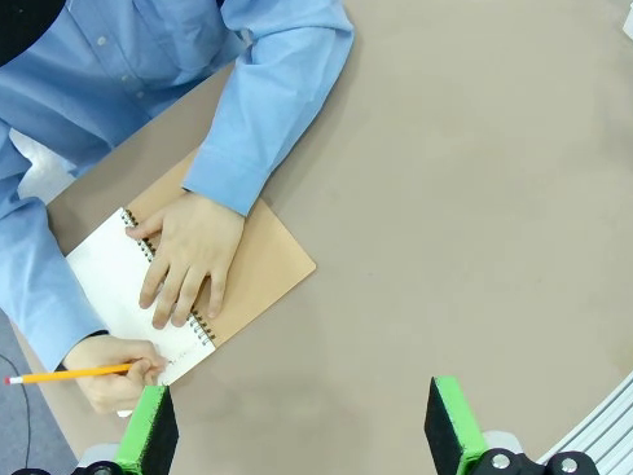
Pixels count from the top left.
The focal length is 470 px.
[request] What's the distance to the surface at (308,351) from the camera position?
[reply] 48.0 cm
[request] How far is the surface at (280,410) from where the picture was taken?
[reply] 46.9 cm
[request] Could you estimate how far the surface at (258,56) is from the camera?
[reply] 49.2 cm
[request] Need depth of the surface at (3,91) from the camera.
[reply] 44.3 cm
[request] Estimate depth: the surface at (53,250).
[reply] 50.5 cm
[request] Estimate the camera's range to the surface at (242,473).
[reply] 45.8 cm
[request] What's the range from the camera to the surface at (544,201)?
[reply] 48.5 cm
